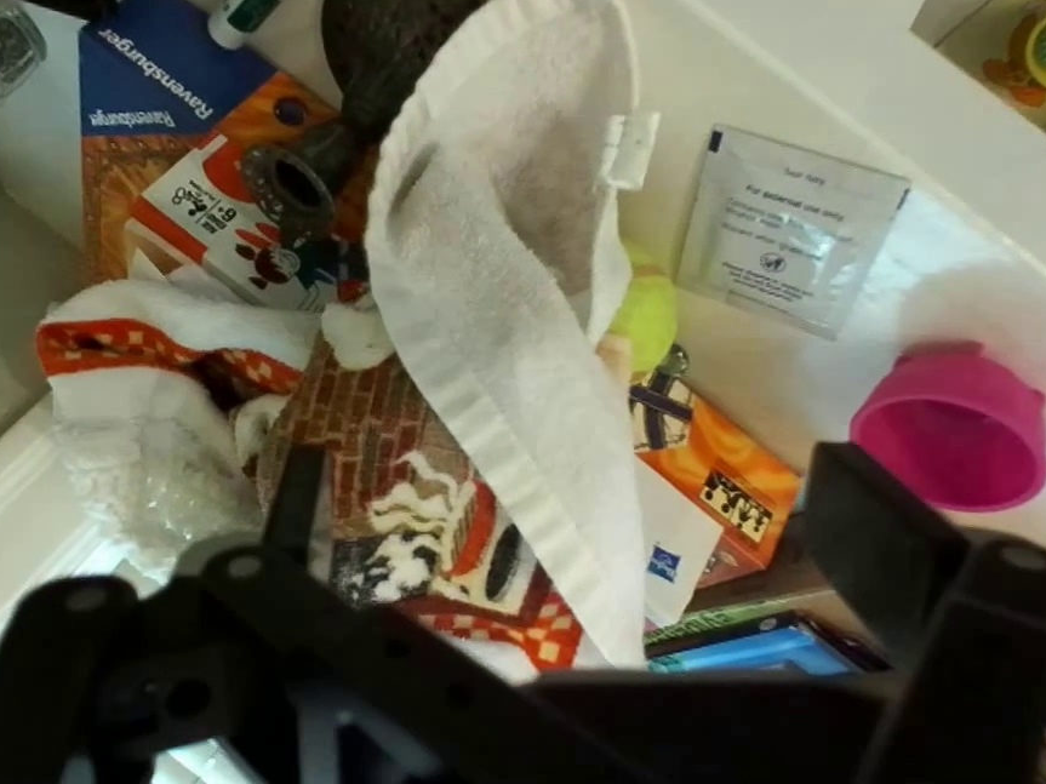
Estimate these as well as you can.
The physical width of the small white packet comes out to 6.4 centimeters.
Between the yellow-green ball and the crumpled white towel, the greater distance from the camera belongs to the yellow-green ball.
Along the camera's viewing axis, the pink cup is 31.9 centimeters out.
